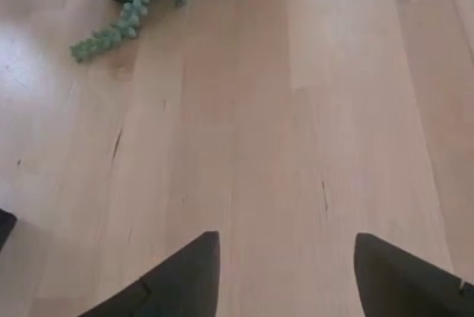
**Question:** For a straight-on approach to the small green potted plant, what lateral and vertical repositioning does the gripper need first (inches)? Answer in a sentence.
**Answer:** You'd go 5.2 inches left and 3.1 inches up.

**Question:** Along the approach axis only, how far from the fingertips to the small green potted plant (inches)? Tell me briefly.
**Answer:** About 11.5 inches, forward only.

